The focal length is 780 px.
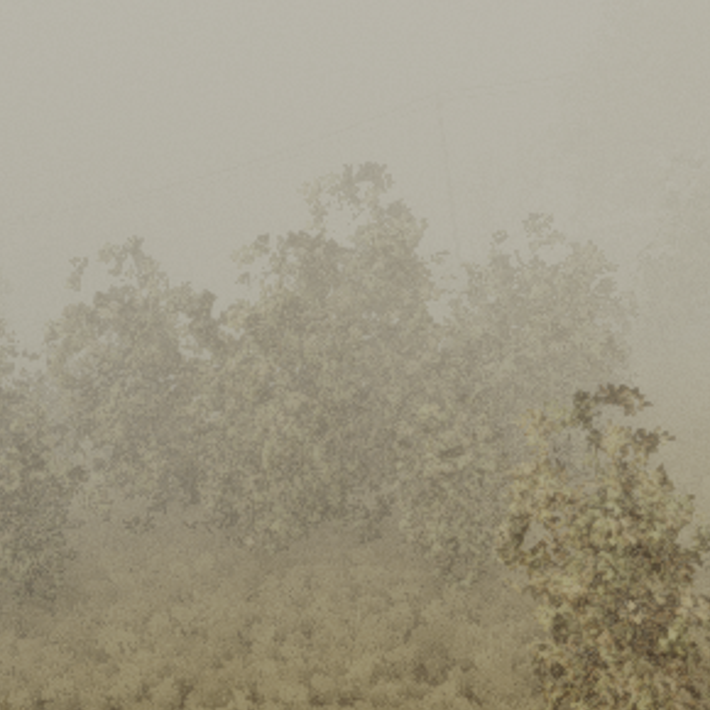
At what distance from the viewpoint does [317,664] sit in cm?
1214

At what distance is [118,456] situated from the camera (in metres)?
18.0

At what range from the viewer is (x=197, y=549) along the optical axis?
17285 millimetres

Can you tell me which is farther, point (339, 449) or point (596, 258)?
point (596, 258)

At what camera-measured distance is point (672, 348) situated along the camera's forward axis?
27833 mm

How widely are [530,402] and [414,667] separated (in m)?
7.40

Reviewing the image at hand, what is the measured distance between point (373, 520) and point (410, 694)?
463 cm

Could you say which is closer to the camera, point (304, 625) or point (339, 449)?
point (304, 625)

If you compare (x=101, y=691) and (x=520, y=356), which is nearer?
(x=101, y=691)

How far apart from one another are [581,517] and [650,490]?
719 millimetres

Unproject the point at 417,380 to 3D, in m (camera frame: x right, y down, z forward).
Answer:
(1.19, 0.63, 16.96)

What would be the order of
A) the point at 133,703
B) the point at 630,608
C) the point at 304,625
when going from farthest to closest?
the point at 304,625 > the point at 133,703 > the point at 630,608

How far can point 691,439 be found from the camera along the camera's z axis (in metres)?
19.8

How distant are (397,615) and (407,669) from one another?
1542mm

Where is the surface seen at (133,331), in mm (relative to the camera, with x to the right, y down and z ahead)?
(-5009, -457, 16966)

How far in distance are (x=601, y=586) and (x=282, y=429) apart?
8186 millimetres

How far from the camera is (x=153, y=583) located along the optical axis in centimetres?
1602

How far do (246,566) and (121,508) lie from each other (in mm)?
6237

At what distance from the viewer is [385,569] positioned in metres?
14.8

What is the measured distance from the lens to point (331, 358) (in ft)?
50.6

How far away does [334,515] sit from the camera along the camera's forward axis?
1500cm

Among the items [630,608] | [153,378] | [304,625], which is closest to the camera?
[630,608]
